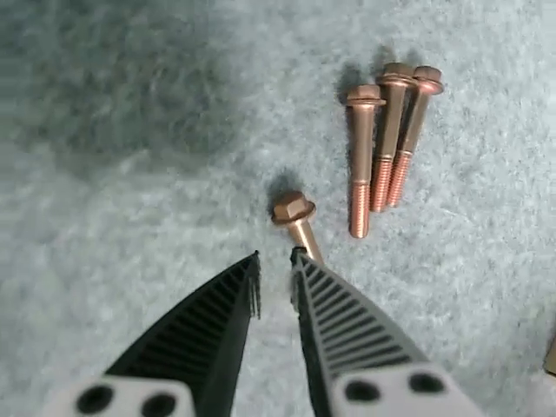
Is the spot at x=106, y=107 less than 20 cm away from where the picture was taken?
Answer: yes
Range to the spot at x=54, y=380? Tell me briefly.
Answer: Depth: 14.0 cm.
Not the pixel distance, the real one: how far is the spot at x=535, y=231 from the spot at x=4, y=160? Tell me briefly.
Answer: 33.2 cm or so.
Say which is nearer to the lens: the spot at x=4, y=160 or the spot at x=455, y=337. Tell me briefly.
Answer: That's the spot at x=4, y=160.
